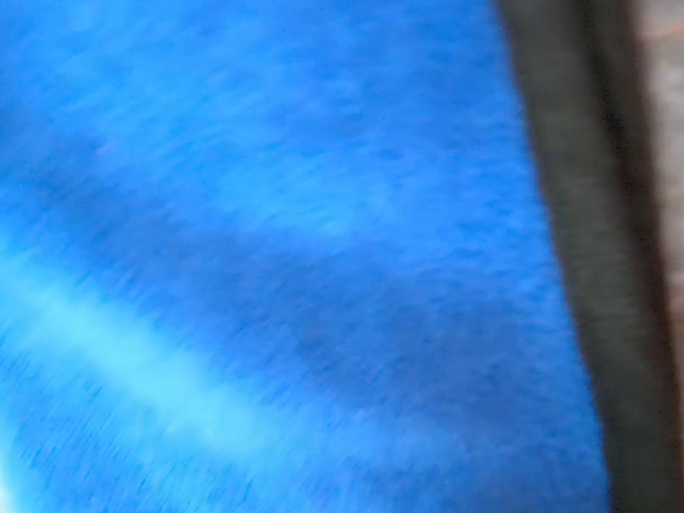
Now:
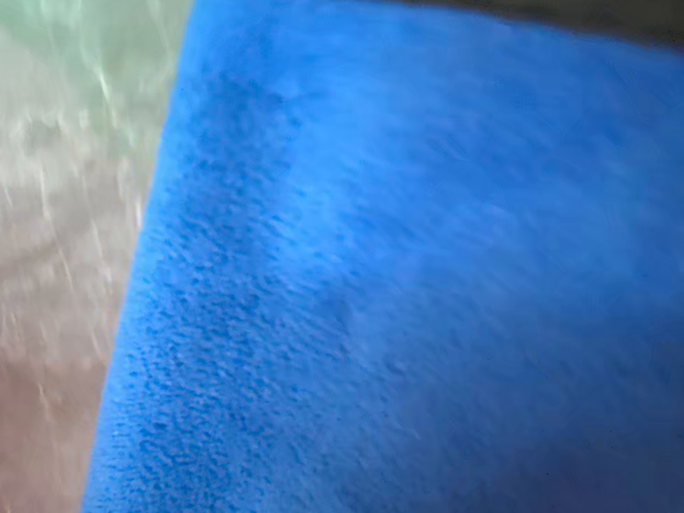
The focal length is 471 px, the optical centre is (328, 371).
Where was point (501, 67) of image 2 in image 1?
out of view
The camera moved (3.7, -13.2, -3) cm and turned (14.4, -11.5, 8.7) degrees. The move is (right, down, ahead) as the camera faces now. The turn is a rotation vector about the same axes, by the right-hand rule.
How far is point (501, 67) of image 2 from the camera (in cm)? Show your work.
Match in image 1: out of view, so can't triangulate
Depth by eye ≈ 7.2 cm
